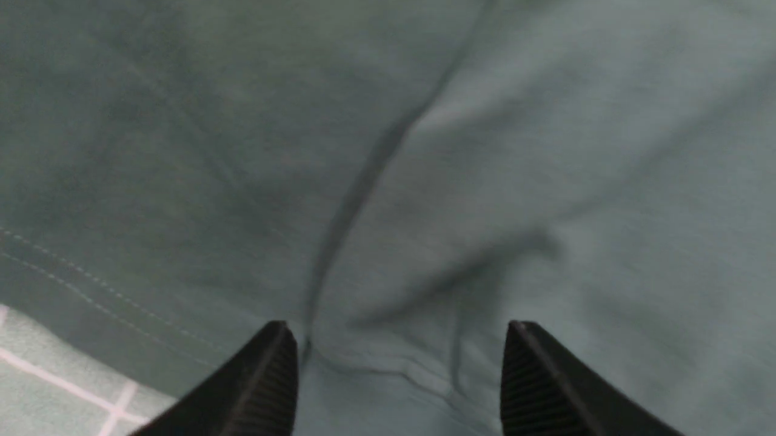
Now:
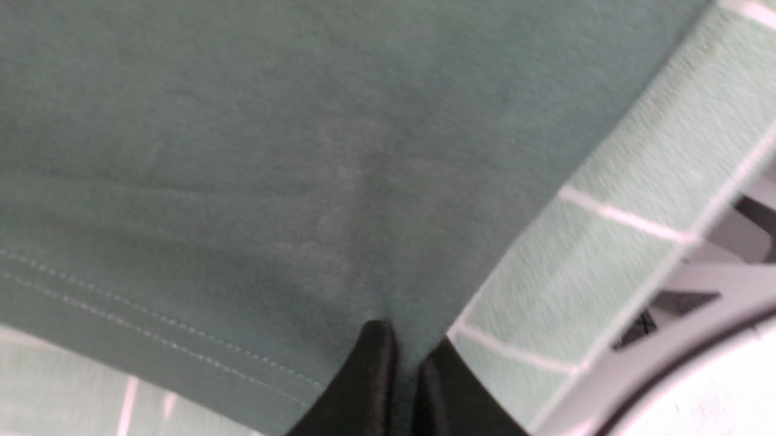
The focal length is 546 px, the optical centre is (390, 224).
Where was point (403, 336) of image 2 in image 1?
on the gripper
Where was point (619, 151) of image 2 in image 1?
out of view
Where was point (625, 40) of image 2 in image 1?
out of view
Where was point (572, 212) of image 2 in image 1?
out of view
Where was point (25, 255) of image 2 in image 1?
out of view
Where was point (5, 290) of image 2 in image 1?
out of view
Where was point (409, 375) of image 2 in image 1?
on the gripper
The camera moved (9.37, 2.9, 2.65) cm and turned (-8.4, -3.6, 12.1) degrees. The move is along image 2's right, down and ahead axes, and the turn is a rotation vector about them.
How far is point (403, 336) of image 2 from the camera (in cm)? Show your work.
In image 1: it moves with the camera, so can't triangulate
Depth ≈ 10.8 cm
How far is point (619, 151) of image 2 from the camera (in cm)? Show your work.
In image 1: out of view, so can't triangulate
Depth ≈ 11.8 cm
